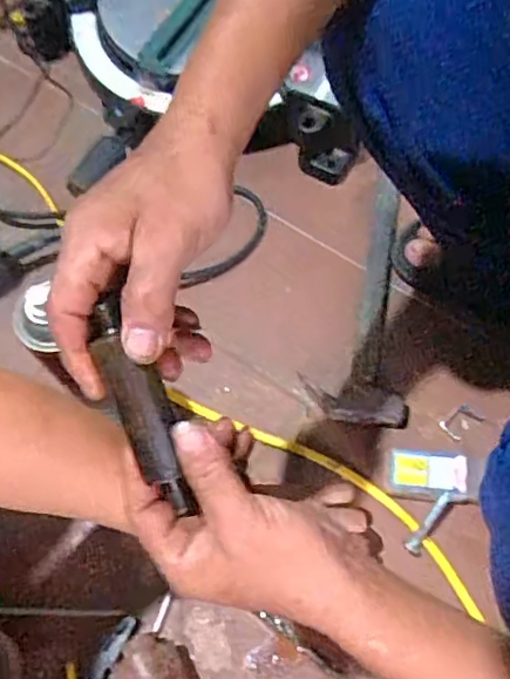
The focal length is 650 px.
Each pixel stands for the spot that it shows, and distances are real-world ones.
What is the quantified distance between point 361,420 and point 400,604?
33.9cm

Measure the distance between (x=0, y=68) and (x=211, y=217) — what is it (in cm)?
74.4

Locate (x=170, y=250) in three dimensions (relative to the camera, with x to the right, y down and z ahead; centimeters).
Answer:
(-4.0, -4.1, 32.1)

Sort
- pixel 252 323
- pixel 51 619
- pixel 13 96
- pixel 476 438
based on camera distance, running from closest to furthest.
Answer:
1. pixel 51 619
2. pixel 476 438
3. pixel 252 323
4. pixel 13 96

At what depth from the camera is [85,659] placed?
564mm

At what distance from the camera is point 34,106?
0.85 metres

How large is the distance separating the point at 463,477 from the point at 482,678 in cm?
31.0

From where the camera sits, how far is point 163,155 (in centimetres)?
33.2

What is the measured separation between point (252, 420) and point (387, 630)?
0.37 metres

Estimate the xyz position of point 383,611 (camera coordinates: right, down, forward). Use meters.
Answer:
(0.066, 0.139, 0.318)

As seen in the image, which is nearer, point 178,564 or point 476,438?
point 178,564

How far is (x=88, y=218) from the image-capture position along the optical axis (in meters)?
0.32

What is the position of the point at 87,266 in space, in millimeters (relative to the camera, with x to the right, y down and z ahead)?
(-80, -33, 325)

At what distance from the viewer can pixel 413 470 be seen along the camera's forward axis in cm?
61.7

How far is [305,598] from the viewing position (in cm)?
31.6

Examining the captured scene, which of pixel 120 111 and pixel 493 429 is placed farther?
pixel 120 111

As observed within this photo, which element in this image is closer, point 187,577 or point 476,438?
point 187,577

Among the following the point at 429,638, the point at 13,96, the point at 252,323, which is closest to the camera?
the point at 429,638

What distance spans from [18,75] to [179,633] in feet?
2.37

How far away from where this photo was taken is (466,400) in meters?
0.65

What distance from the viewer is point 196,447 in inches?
13.14

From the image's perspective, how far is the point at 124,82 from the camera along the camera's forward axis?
886mm

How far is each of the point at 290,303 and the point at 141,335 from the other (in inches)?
16.92
